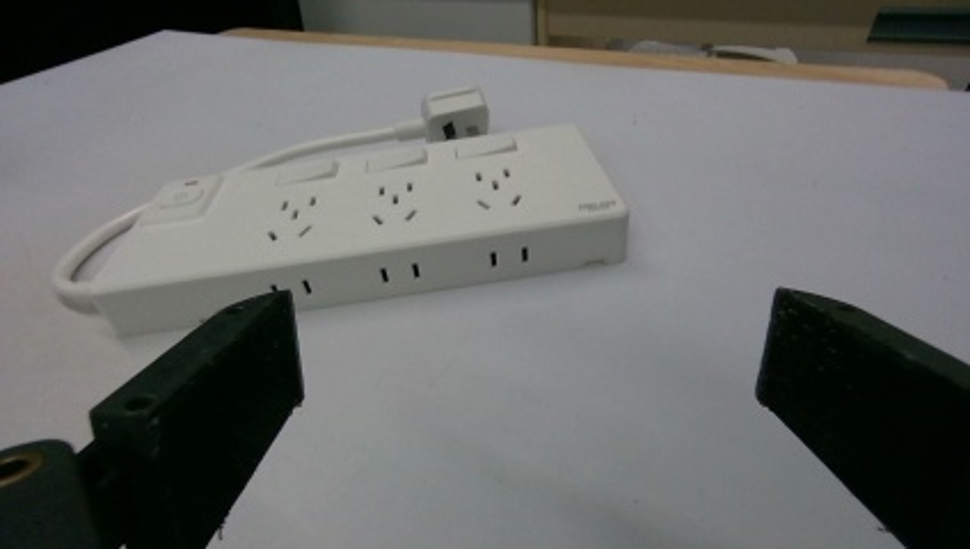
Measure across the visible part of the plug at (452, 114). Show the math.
Physical size: about 3.6 cm
Endpoints: (423, 119), (486, 109)
Size in pixels = sqrt((486 - 423)^2 + (119 - 109)^2) = 64 px
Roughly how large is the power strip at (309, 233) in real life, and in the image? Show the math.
Physical size: about 21.0 cm
Endpoints: (105, 264), (614, 189)
Size in pixels = sqrt((614 - 105)^2 + (264 - 189)^2) = 514 px
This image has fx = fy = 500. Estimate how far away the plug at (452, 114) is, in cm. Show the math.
Distance from the camera = focal length * physical size / size in pixels = 500 * 3.6 / 64 = 28.1 cm
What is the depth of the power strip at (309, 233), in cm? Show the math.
Distance from the camera = focal length * physical size / size in pixels = 500 * 21.0 / 514 = 20.4 cm
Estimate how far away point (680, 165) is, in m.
0.262
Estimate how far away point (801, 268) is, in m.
0.194
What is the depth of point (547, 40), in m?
1.463
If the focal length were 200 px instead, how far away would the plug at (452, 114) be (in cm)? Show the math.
Distance from the camera = focal length * physical size / size in pixels = 200 * 3.6 / 64 = 11.2 cm
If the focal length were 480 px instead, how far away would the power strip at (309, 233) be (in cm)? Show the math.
Distance from the camera = focal length * physical size / size in pixels = 480 * 21.0 / 514 = 19.6 cm
